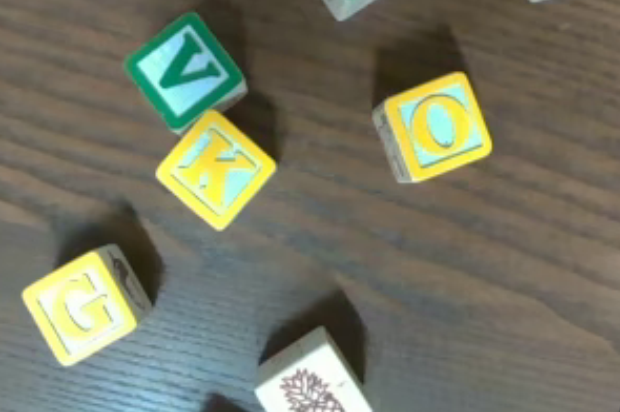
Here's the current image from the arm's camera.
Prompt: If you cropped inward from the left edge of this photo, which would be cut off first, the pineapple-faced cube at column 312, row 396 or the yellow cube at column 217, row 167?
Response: The yellow cube

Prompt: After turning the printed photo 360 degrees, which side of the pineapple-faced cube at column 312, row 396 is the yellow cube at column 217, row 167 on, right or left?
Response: Left

